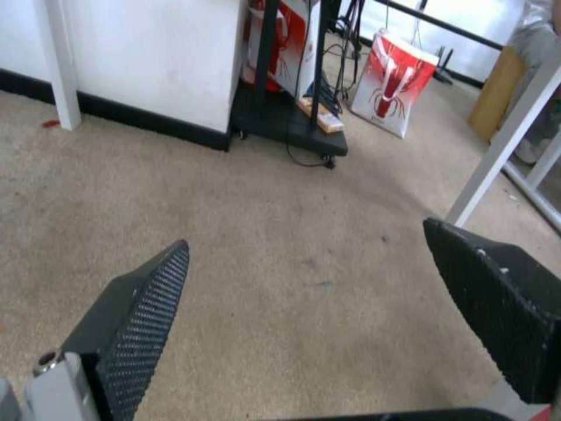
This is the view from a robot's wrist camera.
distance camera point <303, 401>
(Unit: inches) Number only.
19.4

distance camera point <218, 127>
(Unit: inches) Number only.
35.0

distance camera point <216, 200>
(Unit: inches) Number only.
30.0

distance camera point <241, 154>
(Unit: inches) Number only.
36.8

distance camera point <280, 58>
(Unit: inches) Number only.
40.0

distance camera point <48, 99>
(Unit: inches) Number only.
32.4

